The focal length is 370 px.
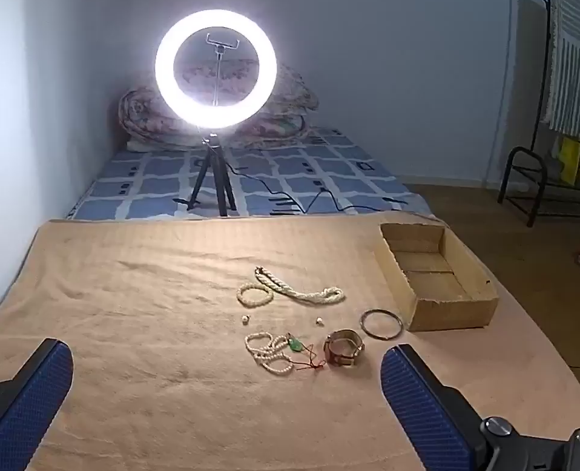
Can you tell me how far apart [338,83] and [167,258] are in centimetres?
151.4

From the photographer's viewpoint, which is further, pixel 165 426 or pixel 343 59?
pixel 343 59

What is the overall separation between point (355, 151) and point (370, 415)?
1253 mm

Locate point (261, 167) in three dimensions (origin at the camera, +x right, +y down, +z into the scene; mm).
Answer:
(-92, -223, 1216)

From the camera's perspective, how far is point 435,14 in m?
1.711

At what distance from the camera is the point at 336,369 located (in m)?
0.484

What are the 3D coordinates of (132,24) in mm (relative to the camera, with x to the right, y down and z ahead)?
(-704, -1016, 1452)

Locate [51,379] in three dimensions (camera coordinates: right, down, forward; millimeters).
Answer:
(-67, 43, 86)

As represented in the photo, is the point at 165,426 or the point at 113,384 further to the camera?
the point at 113,384

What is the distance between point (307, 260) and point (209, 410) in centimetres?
37.7

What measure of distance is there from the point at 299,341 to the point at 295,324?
35 millimetres

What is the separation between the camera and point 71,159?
867 mm

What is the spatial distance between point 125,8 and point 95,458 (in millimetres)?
1702

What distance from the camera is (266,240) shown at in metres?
0.771

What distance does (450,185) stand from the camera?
2260mm

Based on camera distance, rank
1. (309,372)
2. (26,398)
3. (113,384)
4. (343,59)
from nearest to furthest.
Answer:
1. (26,398)
2. (113,384)
3. (309,372)
4. (343,59)

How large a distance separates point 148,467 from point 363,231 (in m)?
0.661

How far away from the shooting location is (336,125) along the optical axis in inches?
76.51

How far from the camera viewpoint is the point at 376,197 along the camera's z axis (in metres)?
1.071

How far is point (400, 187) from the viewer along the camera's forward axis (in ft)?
3.860

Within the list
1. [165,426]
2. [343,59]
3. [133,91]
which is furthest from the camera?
[343,59]

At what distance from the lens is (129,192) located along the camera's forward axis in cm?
97.6

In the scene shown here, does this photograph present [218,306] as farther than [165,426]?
Yes
